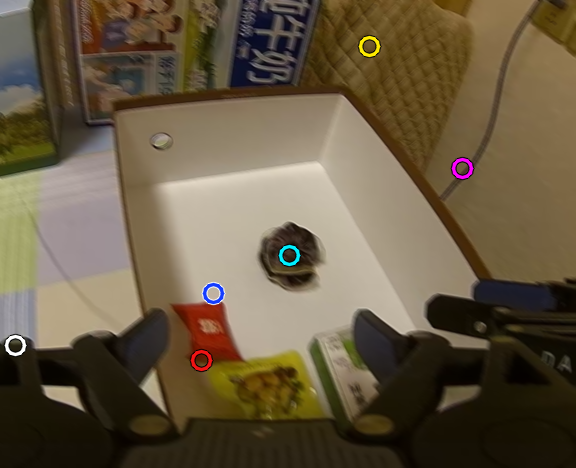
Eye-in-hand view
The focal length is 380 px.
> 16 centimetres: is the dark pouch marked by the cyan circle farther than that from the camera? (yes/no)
yes
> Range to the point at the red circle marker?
~28.7 centimetres
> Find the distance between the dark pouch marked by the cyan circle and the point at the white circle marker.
~27.8 centimetres
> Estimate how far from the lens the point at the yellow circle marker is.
~53.5 centimetres
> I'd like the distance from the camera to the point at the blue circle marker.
~34.1 centimetres
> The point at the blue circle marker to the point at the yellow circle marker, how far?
~44.3 centimetres
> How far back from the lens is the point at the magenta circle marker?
~76.9 centimetres
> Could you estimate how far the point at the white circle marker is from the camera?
~7.6 centimetres
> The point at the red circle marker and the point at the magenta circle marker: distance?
~70.3 centimetres
